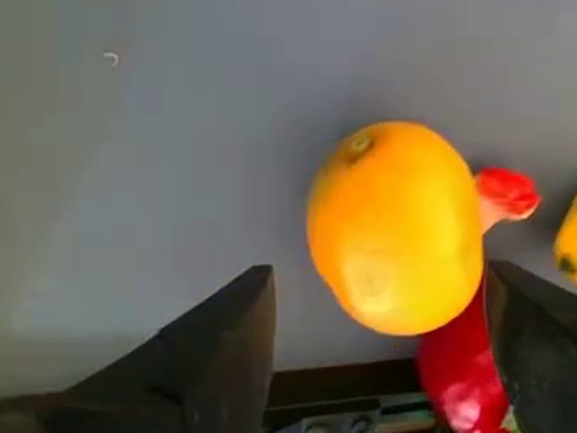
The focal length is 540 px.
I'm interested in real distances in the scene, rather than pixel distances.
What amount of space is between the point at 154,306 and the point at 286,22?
117mm

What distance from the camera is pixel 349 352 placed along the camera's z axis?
24.1 cm

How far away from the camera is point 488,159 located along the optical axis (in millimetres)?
203

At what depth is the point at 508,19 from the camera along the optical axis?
0.575ft

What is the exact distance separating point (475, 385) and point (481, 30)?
0.132 metres

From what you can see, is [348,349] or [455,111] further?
[348,349]

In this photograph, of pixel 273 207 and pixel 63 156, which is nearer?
pixel 63 156

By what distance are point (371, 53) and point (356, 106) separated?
0.018 meters

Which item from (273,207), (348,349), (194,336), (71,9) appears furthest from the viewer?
(348,349)

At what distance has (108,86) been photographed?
0.167 meters

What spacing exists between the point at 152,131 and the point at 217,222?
41mm

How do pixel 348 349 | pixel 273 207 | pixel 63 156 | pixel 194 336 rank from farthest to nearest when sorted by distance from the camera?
pixel 348 349, pixel 273 207, pixel 63 156, pixel 194 336

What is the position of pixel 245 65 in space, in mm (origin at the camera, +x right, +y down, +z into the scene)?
(-13, -48, 170)

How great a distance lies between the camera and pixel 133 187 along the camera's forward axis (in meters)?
0.185

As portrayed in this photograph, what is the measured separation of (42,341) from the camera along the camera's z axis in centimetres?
21.1

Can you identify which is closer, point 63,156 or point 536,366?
point 536,366

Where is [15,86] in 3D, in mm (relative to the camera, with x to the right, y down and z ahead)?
(-81, -39, 162)

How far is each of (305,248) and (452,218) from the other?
0.069 m

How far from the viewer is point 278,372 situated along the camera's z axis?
0.782 ft

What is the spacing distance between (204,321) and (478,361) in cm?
15.6

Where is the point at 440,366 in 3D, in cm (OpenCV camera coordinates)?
(6.1, 5.9, 21.2)

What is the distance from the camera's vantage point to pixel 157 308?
0.697 feet

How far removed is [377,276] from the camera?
0.158 meters
